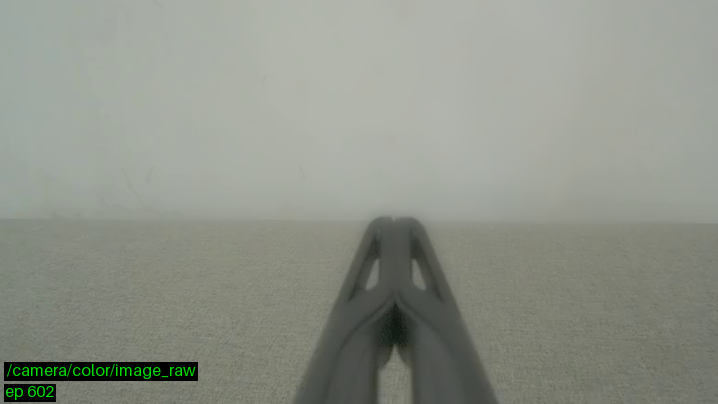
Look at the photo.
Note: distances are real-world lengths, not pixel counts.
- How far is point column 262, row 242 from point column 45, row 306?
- About 17 cm.
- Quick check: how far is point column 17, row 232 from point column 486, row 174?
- About 53 cm.
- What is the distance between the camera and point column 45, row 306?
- About 36 cm.
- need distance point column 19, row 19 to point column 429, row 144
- About 55 cm.
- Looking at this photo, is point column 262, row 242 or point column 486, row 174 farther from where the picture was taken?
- Point column 486, row 174.
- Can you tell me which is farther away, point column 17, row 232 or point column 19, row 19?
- Point column 19, row 19.
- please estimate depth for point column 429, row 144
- About 56 cm.
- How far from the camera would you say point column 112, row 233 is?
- About 49 cm.
